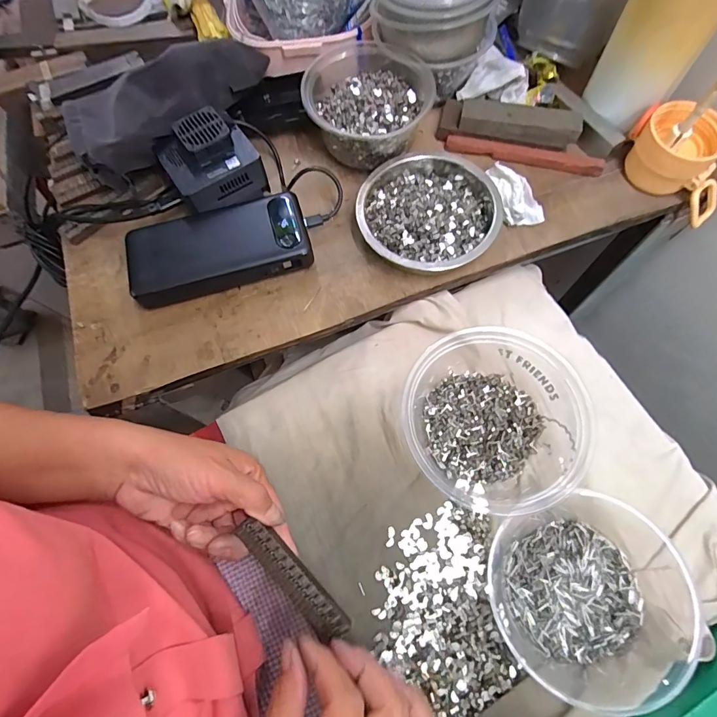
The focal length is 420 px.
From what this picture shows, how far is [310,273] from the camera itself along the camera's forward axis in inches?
14.99

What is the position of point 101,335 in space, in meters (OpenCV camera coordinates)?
(-0.224, -0.020, 0.369)

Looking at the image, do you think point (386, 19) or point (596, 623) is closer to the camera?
point (596, 623)

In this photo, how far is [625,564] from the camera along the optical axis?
0.300 m

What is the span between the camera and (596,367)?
376mm

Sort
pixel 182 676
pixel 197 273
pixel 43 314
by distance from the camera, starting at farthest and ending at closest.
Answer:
pixel 43 314
pixel 197 273
pixel 182 676

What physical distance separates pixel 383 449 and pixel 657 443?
0.750 feet

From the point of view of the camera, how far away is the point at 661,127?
38.5 cm

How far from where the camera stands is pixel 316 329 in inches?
14.31

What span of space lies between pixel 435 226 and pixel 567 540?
0.265 meters

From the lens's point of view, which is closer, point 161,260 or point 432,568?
point 432,568

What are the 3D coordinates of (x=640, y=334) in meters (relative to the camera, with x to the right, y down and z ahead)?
(0.381, -0.032, 0.572)

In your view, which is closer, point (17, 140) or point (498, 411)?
point (498, 411)

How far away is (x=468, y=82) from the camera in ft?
1.375

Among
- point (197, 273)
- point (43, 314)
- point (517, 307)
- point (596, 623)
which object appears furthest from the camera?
point (43, 314)

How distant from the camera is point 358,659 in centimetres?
23.8

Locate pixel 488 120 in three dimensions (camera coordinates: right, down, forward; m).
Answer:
(0.123, -0.226, 0.402)

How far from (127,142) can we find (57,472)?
28.1 cm

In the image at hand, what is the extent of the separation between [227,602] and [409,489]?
0.508ft

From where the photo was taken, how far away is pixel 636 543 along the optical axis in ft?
1.067

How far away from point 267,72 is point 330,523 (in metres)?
0.425

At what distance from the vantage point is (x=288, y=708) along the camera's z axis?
22.0 centimetres

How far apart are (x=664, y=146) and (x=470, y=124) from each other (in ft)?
0.556
